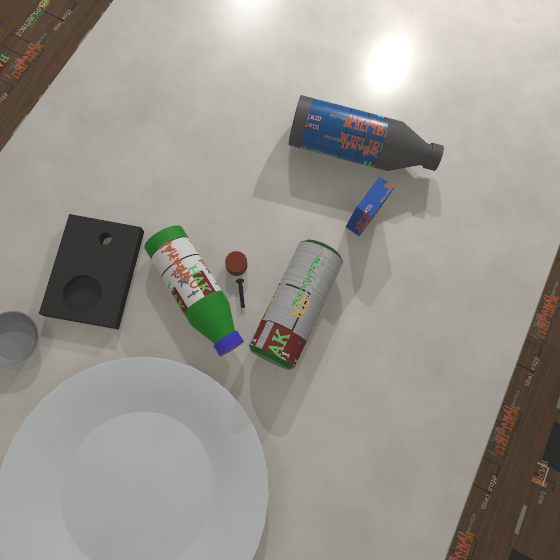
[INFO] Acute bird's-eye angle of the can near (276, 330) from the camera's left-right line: 64°
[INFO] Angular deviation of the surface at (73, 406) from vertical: 70°
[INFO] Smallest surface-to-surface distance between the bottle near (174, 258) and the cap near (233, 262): 19 mm
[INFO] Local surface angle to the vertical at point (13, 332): 90°
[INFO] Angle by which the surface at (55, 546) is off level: 17°
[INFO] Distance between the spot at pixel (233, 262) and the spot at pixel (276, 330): 99 mm
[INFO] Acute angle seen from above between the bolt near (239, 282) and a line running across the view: 83°
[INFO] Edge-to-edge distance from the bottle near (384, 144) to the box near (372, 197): 31 mm
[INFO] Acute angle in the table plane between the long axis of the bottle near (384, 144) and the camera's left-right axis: 14°
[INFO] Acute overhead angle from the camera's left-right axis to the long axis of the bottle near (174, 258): 57°
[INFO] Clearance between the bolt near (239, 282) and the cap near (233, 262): 5 mm
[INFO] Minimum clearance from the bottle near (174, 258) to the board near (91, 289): 13 mm
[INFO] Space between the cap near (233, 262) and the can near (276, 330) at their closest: 43 mm
